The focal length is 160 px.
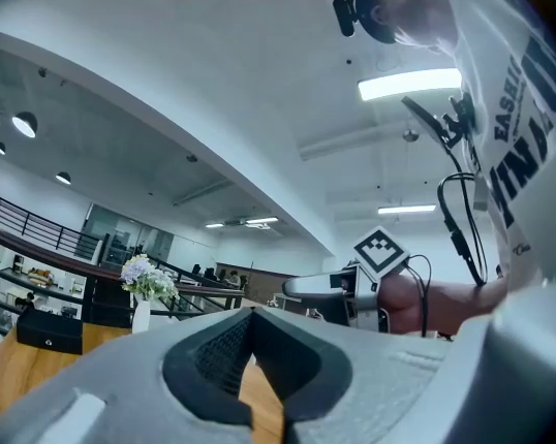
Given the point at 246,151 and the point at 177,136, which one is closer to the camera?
the point at 177,136

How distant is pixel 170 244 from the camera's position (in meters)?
5.14

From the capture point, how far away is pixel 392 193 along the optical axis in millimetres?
3339

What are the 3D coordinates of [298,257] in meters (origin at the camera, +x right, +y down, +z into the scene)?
(0.685, 1.182, 5.135)

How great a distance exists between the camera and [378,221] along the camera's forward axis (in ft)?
14.06

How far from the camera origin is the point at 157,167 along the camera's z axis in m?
3.64

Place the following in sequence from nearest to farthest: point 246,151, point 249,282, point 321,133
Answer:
point 246,151, point 321,133, point 249,282

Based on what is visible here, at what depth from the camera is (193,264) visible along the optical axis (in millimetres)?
5487

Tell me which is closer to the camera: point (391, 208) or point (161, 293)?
point (161, 293)

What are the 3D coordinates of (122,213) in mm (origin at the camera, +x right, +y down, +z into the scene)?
(-5250, -394, 3779)

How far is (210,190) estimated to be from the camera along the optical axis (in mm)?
4254

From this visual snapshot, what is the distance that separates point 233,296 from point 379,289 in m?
1.49

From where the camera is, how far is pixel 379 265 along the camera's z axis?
0.622ft

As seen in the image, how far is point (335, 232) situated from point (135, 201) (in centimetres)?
680.0

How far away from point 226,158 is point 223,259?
5.59 metres

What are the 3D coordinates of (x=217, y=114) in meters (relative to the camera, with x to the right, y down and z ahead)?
(-0.571, -1.104, 1.329)

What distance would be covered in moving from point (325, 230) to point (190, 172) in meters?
3.89

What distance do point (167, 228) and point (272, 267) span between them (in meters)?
4.25

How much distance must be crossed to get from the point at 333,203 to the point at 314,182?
929mm

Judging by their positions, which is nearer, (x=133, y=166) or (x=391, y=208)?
(x=391, y=208)

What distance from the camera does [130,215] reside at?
4.01 metres

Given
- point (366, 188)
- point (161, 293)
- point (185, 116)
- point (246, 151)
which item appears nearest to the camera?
point (161, 293)

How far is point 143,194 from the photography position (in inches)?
171.64
